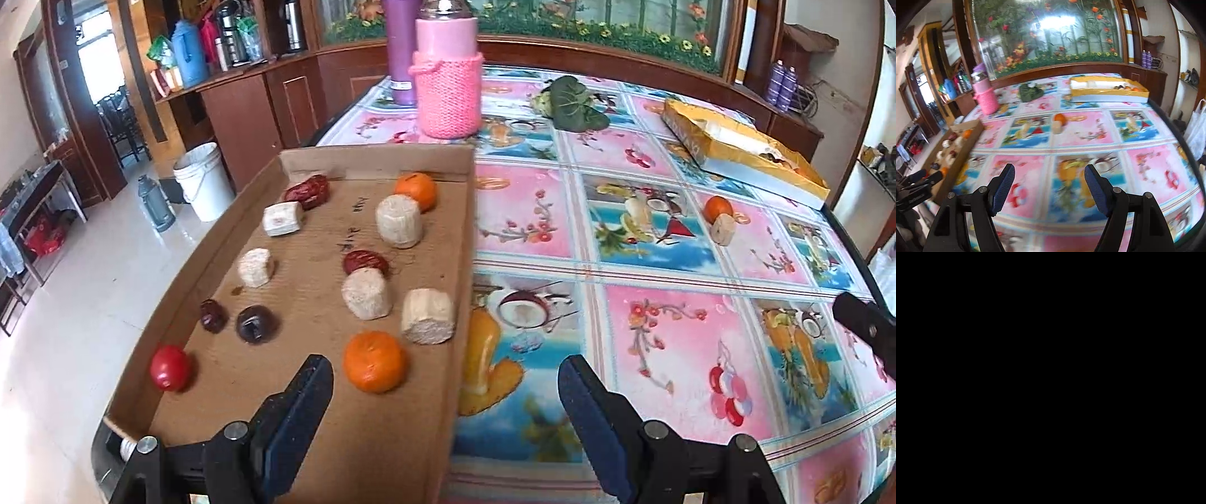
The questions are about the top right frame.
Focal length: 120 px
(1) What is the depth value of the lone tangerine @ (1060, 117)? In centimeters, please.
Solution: 28.8
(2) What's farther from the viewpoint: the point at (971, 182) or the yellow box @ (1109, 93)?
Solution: yellow box @ (1109, 93)
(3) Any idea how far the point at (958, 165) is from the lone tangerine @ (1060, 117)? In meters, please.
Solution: 0.293
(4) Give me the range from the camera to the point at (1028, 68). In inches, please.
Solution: 49.5
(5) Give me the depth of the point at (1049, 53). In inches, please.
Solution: 45.7
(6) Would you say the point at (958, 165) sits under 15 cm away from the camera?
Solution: nope
